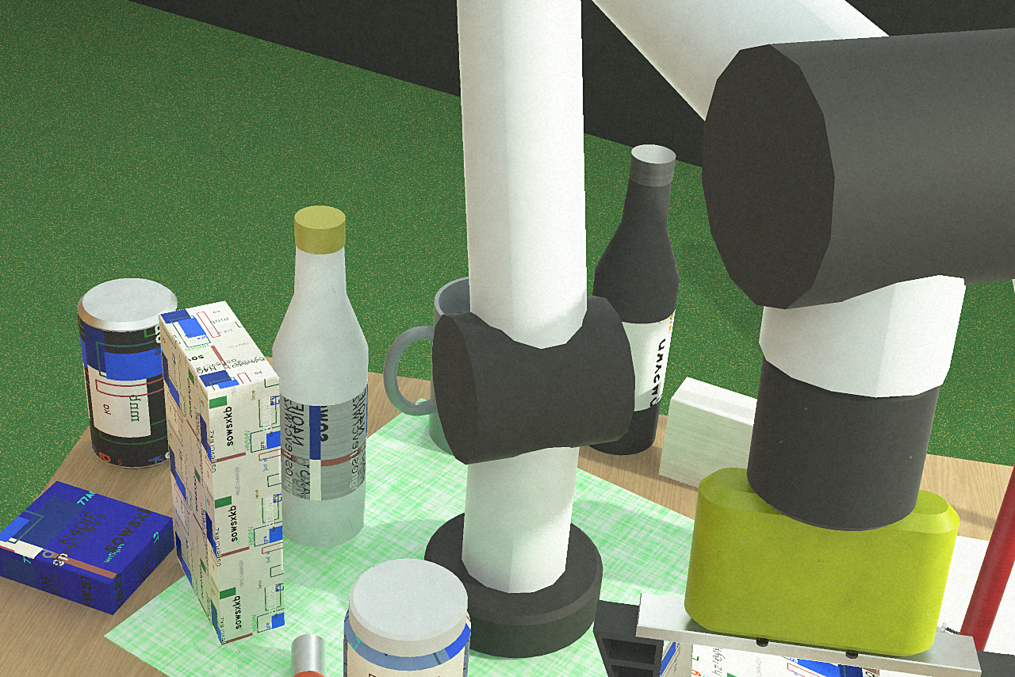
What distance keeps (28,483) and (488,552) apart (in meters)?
1.714

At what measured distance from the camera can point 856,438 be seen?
0.481m

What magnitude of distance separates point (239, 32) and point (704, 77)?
3.850 meters

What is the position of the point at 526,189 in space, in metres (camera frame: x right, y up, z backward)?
(0.010, 0.079, -0.753)

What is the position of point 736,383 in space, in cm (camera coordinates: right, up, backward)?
(44.9, -8.8, -277.1)

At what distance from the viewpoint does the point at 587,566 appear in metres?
0.886

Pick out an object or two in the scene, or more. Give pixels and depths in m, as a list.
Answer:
- can [125,370]: 0.944 m

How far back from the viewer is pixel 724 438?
98.7 centimetres

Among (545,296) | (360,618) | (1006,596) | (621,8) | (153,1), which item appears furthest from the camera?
(153,1)

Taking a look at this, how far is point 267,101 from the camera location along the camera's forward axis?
3765 mm

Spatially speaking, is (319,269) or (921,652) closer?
(921,652)

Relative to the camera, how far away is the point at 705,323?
2953 mm

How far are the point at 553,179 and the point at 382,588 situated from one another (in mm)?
233

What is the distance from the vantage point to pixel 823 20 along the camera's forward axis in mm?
484

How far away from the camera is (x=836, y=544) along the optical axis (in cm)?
51.8

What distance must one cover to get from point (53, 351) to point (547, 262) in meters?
2.133

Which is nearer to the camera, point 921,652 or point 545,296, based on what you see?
point 921,652

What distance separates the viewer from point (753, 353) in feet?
9.403
